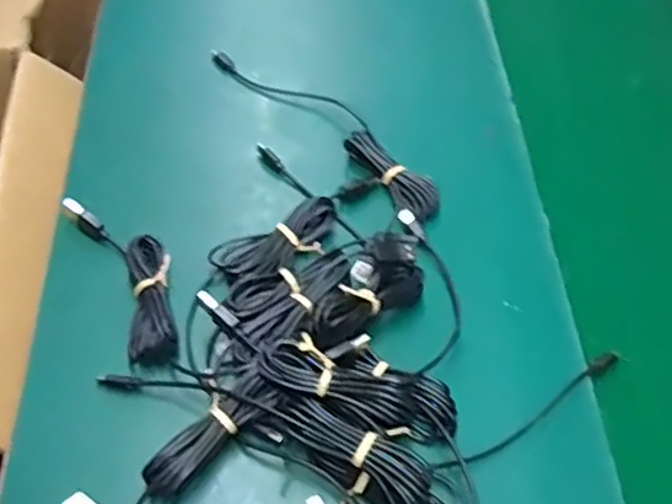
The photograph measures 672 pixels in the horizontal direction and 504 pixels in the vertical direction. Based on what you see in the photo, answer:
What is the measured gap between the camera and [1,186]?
520mm

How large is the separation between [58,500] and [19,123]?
0.986 ft

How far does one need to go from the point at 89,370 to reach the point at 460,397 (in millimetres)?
226

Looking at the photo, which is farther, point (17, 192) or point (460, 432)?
point (17, 192)

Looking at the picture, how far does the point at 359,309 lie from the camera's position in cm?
44.8

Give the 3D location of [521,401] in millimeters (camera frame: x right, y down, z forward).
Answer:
(114, 92, 450)

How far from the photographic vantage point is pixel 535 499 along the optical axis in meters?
0.41

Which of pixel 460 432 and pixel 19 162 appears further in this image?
pixel 19 162

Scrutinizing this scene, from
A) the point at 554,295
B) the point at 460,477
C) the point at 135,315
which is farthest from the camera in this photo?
the point at 554,295

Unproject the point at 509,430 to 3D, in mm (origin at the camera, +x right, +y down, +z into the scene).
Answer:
(104, 107, 437)

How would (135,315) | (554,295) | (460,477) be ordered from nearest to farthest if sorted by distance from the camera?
(460,477) < (135,315) < (554,295)

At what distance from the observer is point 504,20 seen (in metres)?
1.15

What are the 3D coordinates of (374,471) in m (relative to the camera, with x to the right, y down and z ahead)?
(0.020, 0.116, 0.389)

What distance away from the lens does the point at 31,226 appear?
500 millimetres

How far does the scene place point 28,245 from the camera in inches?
19.33

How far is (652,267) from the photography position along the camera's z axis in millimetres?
793

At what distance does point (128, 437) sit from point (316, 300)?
135 millimetres

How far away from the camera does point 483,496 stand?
1.343 feet

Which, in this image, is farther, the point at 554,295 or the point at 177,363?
the point at 554,295

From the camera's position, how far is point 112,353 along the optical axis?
45.0cm

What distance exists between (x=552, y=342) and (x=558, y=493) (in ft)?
0.33

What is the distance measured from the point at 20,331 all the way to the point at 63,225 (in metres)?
0.09

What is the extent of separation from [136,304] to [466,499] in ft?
0.75
